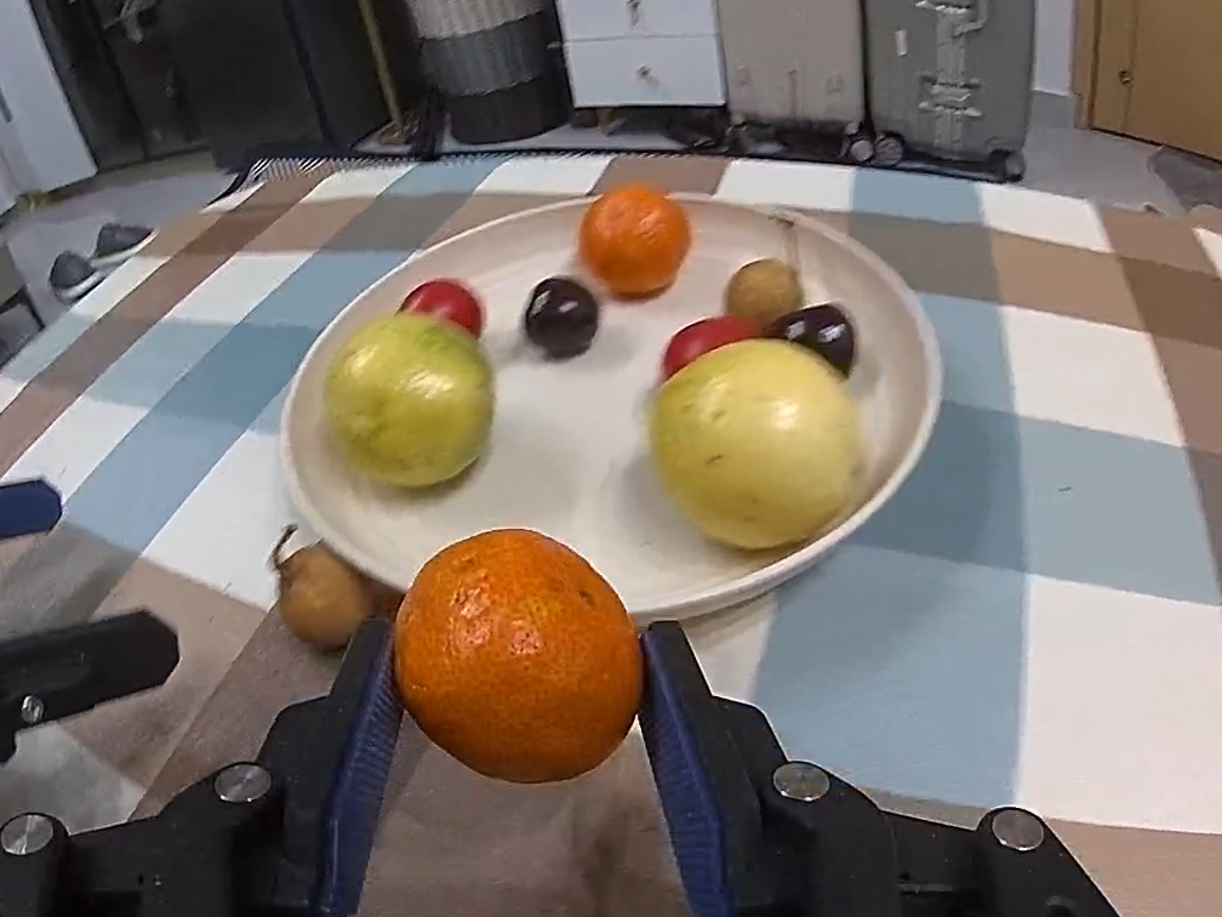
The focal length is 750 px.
If a visual-servo error is the orange @ <519, 666>'s pixel position minus the small brown fruit @ <324, 596>'s, does the x part of that error point left or right?
Answer: right
Which side of the small brown fruit @ <324, 596>, left or right in the camera view, faces away from the orange @ <519, 666>?
Answer: left
Is the claim 'the orange @ <519, 666> is nearer the camera than the small brown fruit @ <324, 596>' true?
Answer: yes
